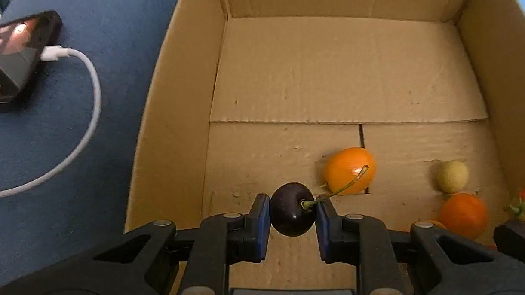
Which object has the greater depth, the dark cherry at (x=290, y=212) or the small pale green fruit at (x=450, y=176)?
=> the small pale green fruit
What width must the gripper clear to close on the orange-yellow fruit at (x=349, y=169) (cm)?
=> ~4.0 centimeters
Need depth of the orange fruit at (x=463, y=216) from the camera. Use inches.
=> ~8.1 inches
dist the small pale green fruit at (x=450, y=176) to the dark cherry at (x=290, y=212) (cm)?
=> ~16.3 centimeters
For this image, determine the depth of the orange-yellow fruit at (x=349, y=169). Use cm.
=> ~23.4 centimeters
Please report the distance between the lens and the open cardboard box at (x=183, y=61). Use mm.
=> ~222 millimeters
